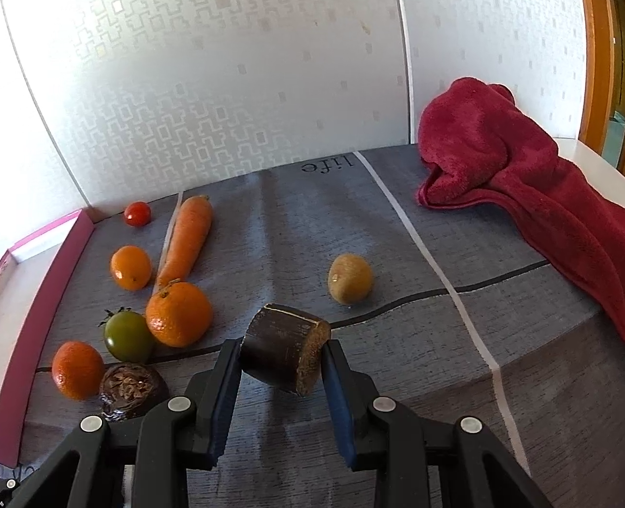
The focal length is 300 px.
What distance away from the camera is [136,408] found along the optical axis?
0.374 ft

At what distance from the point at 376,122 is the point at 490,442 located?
302 mm

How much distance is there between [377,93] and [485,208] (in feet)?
0.515

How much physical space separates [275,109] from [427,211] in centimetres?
17.2

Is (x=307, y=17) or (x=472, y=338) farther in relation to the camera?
(x=307, y=17)

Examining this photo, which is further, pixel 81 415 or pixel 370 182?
pixel 370 182

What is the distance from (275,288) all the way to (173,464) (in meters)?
0.134

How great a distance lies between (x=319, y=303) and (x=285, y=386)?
0.227 feet

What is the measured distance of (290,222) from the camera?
23.1 centimetres

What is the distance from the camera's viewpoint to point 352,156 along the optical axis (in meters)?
0.298

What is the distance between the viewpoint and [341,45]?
233 mm

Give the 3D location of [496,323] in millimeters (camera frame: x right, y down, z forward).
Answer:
(105, 37, 141)

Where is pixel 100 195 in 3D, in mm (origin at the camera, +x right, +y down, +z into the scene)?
(-247, -73, 282)

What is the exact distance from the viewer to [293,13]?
205mm

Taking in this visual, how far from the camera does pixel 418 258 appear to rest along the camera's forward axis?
18.5 centimetres

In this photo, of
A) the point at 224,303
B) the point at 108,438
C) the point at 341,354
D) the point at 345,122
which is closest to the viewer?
the point at 108,438

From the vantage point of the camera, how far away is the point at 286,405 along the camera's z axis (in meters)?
0.127

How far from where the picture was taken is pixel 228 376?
0.090 metres

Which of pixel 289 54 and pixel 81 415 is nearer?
pixel 81 415

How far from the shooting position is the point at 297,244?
0.695 ft

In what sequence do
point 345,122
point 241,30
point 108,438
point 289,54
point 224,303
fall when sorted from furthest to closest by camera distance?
1. point 345,122
2. point 289,54
3. point 241,30
4. point 224,303
5. point 108,438

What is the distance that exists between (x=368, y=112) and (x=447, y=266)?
0.190 meters

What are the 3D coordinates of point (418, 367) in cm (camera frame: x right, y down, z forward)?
(5.3, 5.4, 13.2)
